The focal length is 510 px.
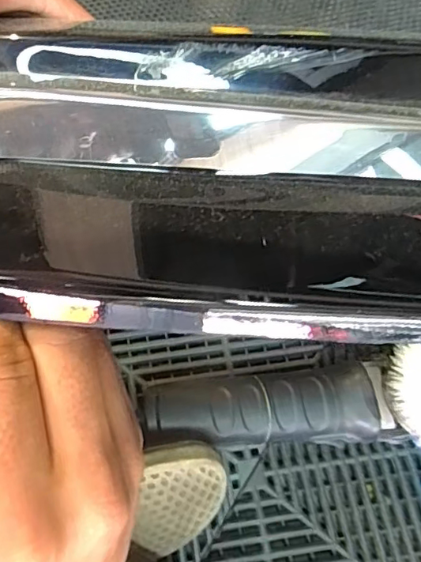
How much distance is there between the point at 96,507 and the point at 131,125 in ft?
0.389

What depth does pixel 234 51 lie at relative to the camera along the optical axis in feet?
0.645

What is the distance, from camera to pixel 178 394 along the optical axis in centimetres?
49.3

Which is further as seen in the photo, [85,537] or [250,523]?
[250,523]

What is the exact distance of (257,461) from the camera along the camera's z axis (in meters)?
0.547

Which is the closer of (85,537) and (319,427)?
(85,537)

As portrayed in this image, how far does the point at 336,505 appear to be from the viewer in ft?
1.809

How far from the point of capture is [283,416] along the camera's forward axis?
495 millimetres

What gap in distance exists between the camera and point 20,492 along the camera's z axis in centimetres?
14.1

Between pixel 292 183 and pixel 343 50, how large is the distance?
0.066m

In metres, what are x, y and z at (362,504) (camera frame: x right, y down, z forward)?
(0.134, 0.196, 0.554)

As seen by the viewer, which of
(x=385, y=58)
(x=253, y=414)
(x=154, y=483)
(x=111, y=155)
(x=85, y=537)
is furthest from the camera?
(x=253, y=414)

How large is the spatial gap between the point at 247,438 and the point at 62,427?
1.174ft

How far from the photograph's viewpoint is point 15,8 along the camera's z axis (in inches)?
8.83

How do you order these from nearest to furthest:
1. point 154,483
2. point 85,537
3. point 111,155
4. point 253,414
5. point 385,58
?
point 85,537
point 111,155
point 385,58
point 154,483
point 253,414

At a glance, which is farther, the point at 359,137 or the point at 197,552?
the point at 197,552

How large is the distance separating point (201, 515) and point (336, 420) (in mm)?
142

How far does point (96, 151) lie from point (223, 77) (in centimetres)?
6.4

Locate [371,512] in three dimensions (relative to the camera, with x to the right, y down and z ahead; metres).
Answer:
(0.141, 0.202, 0.553)

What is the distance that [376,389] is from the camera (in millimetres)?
508

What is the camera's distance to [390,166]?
0.620 ft

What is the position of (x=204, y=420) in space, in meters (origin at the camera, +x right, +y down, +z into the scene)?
(-0.010, 0.116, 0.491)

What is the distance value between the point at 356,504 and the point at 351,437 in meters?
0.085
